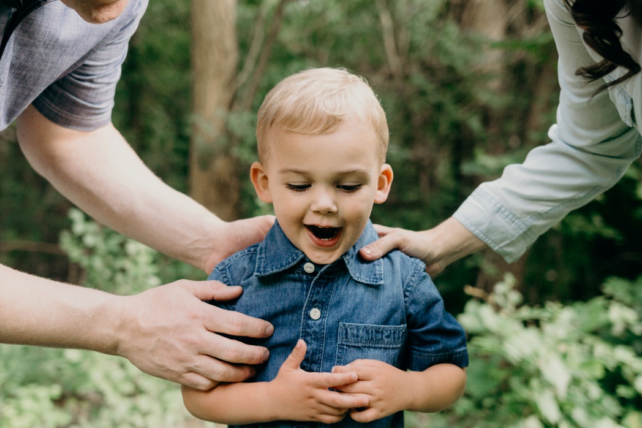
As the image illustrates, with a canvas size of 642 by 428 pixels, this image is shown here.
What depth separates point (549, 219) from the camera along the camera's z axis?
227 cm

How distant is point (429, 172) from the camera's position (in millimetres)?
6568

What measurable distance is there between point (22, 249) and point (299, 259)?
6792 millimetres

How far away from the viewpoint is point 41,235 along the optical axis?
8.01 m

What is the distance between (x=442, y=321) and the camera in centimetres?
186

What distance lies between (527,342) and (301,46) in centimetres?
419

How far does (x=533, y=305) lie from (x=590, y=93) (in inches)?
163

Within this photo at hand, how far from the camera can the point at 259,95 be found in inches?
273

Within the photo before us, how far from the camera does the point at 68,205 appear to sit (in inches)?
308

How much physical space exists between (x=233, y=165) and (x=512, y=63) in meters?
2.45

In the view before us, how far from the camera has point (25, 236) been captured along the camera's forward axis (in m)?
8.05

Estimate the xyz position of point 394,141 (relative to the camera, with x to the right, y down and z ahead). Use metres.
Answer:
(0.65, -0.64, 6.66)

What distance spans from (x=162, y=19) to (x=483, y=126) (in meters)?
3.86

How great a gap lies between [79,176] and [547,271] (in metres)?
4.39

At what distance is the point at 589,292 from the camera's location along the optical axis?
5922mm

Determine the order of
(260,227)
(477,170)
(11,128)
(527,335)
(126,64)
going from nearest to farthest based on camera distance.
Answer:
(260,227) < (527,335) < (477,170) < (11,128) < (126,64)

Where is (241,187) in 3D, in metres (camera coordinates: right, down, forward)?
(-0.72, -0.24, 6.65)

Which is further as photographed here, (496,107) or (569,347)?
(496,107)

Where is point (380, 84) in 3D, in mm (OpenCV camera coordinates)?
(547, -1192, 6929)

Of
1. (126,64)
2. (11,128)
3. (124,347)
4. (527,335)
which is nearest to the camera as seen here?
(124,347)

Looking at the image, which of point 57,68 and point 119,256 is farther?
point 119,256

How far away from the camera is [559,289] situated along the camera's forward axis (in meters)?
5.79

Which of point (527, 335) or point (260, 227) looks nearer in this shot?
point (260, 227)
